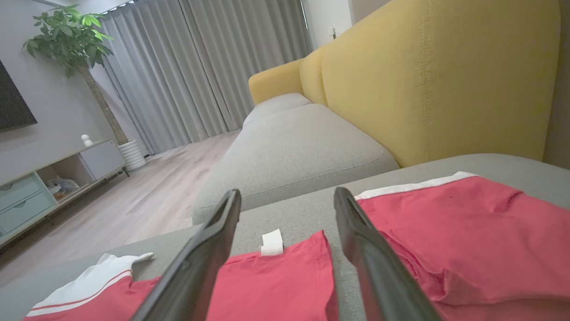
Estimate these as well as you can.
> Estimate the camera's range to the spot at pixel (66,215). (Unit: centimetres) Say it as you would aloud.
Two hundred five centimetres.
> Which is the closer of the two, the garment seen at (274,280) or the spot at pixel (99,148)?
The garment seen at (274,280).
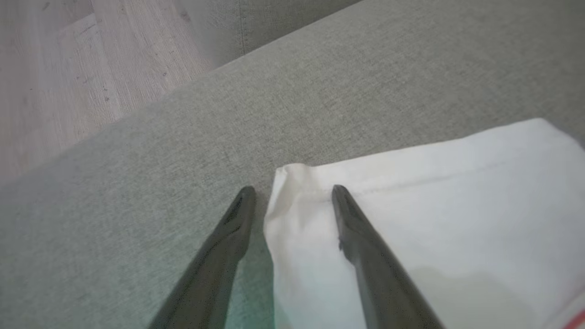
> Estimate the camera's range to the grey sofa cushion seen at (137,191). (Unit: centimetres) Say it as you would aloud.
Eleven centimetres.
> Which is the closer of the two, the spot at pixel (348,207) or the spot at pixel (62,196)?
The spot at pixel (348,207).
